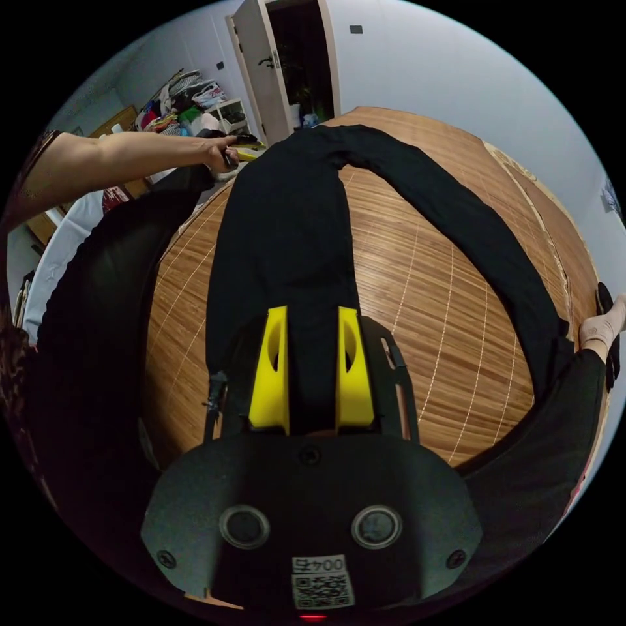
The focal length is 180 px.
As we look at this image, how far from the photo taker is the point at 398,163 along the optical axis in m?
0.488

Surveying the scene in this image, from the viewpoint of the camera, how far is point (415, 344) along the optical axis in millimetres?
294

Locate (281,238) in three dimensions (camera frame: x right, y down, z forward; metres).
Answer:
(-0.076, -0.179, 0.386)

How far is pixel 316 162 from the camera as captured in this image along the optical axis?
1.615 ft

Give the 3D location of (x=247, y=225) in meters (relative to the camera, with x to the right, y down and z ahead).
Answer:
(-0.173, -0.236, 0.415)

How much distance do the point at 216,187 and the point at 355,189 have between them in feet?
2.447

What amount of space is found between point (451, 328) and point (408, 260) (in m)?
0.167

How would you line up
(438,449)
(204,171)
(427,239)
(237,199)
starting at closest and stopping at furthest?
1. (438,449)
2. (427,239)
3. (237,199)
4. (204,171)

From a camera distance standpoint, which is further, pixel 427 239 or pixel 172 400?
pixel 427 239

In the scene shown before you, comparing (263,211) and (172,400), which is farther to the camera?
(263,211)

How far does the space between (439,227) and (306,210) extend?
34.7 centimetres

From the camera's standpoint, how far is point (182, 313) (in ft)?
1.173

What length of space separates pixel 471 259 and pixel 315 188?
1.466 ft

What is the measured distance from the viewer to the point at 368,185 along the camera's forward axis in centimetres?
46.0

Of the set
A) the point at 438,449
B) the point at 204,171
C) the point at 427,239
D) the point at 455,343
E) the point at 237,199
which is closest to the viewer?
the point at 438,449

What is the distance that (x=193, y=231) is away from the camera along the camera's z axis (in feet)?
1.496

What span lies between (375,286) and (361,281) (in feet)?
0.094

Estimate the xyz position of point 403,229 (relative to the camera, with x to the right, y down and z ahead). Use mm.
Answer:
(216, -216, 383)

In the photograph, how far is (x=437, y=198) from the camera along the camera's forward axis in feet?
1.340

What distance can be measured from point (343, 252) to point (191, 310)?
35.7 cm

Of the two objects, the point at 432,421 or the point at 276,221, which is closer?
the point at 432,421

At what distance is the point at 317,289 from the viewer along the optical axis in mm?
340

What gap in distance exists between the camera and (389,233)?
1.253 feet
